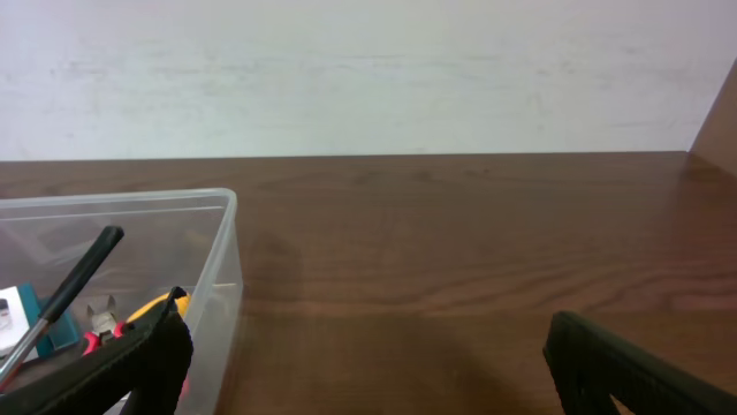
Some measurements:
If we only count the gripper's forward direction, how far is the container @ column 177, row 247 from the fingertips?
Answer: 21.5 centimeters.
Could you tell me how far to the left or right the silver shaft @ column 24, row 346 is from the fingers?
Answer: Left by 24.3 centimeters.
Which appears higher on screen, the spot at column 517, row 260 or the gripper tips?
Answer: The spot at column 517, row 260.
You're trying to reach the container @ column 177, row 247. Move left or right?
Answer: Left.
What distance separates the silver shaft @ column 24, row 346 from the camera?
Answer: 26.4 centimeters.
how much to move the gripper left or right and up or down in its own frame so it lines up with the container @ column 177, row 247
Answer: Left by 16.9 centimeters, then down by 10.1 centimeters.
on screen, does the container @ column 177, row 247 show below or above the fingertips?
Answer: Above.
